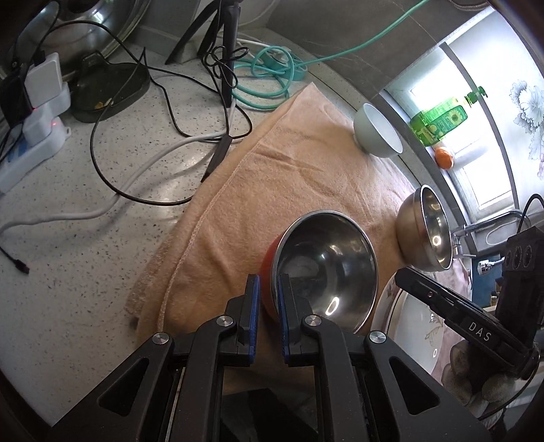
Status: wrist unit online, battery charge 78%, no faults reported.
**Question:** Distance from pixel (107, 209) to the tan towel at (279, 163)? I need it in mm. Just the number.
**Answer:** 190

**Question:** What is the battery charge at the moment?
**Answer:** The battery charge is 78%.

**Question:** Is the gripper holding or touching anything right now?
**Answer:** Its black fingers appear to straddle the rim of the metal pot, but I can't tell whether they are gripping it.

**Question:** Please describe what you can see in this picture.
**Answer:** A black gripper reaches toward a shiny metal pot on a tan cloth, with another metal pot, a white bowl, plates, a green bottle and a faucet to the right, and cables on a speckled counter to the left.

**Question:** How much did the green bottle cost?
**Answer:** I can't tell what the bottle cost from this photo.

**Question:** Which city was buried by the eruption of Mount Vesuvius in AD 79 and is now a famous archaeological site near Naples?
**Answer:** Pompeii was buried by that eruption.

